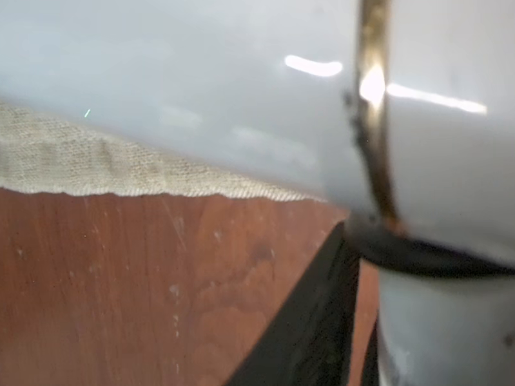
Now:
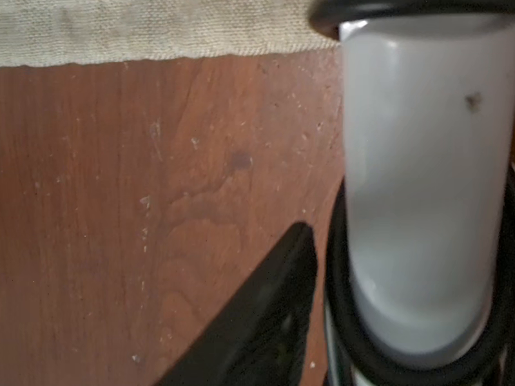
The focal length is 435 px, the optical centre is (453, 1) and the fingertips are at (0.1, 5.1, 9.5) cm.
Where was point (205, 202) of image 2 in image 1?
[231, 291]
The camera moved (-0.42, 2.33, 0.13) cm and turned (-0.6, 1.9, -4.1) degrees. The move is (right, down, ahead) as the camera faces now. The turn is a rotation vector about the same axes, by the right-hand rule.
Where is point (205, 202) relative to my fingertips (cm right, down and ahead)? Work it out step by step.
Match in image 1: (231, 291)
Lens distortion: small, but non-square pixels can throw off triangulation
Estimated depth ≈ 15.2 cm
Right of the camera ≈ -8.7 cm
Down from the camera ≈ 6.6 cm
Offset = (right, down, depth) − fingertips = (-8.7, 6.6, 15.2) − (0.1, 5.1, 9.5) = (-8.8, 1.5, 5.7) cm
Would closing now pinch that exact spot? no
